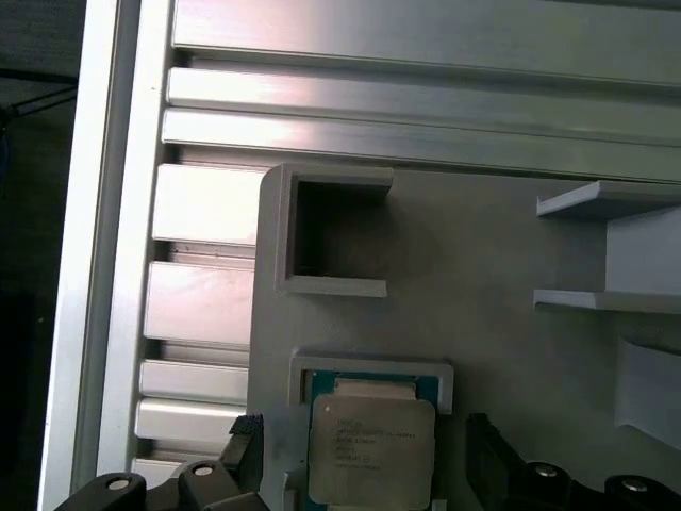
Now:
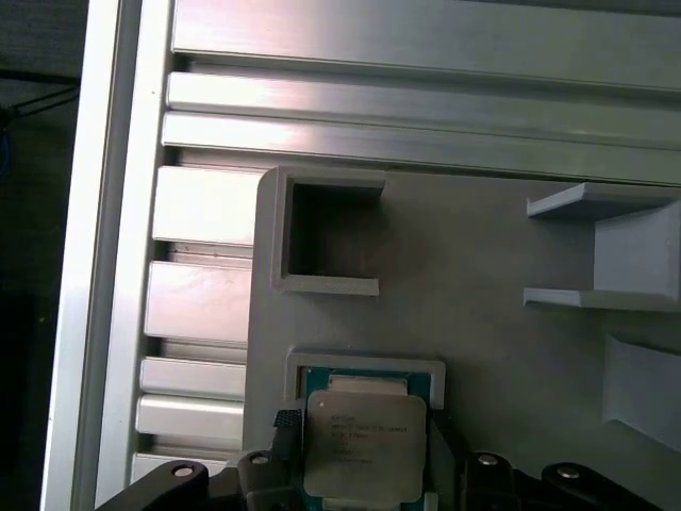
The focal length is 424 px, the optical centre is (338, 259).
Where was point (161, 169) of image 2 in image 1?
[161, 167]
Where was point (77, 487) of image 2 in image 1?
[74, 493]
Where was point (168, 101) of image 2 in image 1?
[168, 97]
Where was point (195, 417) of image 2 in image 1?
[196, 422]
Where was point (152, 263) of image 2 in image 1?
[152, 263]
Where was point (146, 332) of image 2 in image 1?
[145, 334]
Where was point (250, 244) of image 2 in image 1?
[253, 244]
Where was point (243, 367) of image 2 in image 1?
[245, 370]
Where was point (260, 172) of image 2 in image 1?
[263, 170]
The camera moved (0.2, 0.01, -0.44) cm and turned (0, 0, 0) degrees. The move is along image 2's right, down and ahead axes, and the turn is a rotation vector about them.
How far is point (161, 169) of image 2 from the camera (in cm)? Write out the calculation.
Match in image 1: (161, 167)
Lens distortion: small
Corrected for the turn = (161, 167) rotated by (0, 0, 0) degrees = (161, 167)
Shift in y = 167 - 169 = -2 px, too small to triangulate
Estimated depth ≈ 17.6 cm
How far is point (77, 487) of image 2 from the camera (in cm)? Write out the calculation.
Match in image 1: (74, 493)
Lens distortion: small
Corrected for the turn = (74, 493) rotated by (0, 0, 0) degrees = (74, 493)
Shift in y = 493 - 487 = 6 px, too small to triangulate
Estimated depth ≈ 17.3 cm
